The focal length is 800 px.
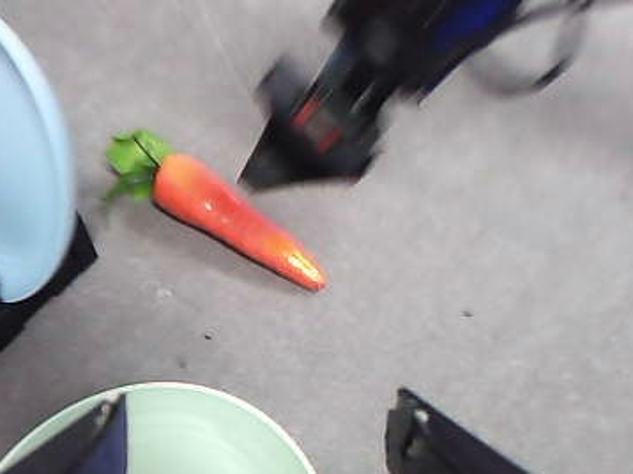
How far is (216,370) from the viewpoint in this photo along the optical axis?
493mm

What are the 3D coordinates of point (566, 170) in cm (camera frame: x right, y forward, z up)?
(17.5, 58.0, 4.6)

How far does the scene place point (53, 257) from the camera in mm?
466

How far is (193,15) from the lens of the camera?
698 mm

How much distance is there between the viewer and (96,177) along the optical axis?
591mm

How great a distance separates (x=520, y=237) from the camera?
0.546m

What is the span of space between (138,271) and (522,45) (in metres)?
0.354

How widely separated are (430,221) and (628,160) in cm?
14.9

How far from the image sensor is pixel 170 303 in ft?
1.715

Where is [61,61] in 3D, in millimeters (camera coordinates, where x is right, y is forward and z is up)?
(-215, 667, 148)

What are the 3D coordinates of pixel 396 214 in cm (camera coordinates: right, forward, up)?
(5.5, 56.0, 1.5)

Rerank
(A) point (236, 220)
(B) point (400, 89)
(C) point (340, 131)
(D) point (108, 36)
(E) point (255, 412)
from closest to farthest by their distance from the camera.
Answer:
(B) point (400, 89)
(C) point (340, 131)
(E) point (255, 412)
(A) point (236, 220)
(D) point (108, 36)

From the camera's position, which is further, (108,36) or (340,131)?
(108,36)

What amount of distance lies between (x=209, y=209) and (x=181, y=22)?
23.7 centimetres

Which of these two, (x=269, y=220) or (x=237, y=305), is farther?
(x=269, y=220)

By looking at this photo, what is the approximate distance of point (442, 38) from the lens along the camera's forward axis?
36.2 centimetres

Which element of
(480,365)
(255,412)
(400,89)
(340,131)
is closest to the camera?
(400,89)

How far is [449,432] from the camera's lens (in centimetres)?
11.4

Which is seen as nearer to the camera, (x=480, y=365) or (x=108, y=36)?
(x=480, y=365)

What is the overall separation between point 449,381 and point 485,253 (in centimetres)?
9.8

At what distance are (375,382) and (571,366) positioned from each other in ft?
0.382

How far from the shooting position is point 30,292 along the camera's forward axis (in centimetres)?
48.2

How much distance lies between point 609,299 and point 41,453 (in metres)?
0.467
